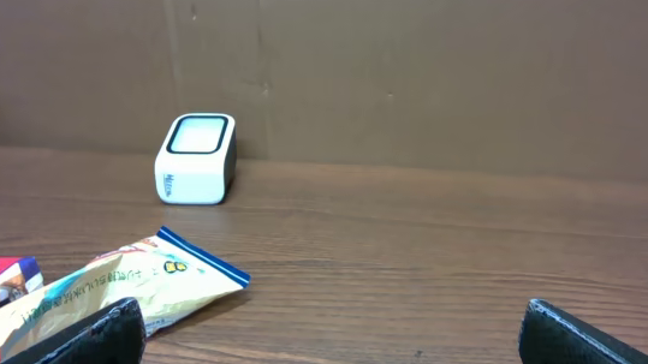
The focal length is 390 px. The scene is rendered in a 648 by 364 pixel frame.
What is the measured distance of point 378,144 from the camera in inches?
24.38

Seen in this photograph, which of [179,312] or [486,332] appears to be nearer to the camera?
[179,312]

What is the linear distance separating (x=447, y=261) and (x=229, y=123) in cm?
34.5

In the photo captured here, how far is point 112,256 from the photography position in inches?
11.72

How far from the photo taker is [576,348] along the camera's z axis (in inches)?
2.89

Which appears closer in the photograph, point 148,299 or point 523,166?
point 148,299

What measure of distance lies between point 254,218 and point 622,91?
53.8cm

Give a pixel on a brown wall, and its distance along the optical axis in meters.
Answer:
(429, 59), 0.553 meters

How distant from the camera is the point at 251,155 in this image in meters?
0.657

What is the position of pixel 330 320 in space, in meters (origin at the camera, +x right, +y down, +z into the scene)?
(0.005, 0.119, 0.337)

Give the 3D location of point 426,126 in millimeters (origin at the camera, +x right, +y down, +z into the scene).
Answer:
(157, -85, 596)

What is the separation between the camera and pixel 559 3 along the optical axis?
499 millimetres

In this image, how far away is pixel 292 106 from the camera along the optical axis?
611 mm

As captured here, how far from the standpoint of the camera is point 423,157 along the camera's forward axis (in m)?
0.619

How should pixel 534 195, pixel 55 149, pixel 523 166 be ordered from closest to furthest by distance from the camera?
pixel 534 195 < pixel 523 166 < pixel 55 149

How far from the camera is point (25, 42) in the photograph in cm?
62.4

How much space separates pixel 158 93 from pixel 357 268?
447mm

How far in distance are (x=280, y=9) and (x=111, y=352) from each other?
54.6cm
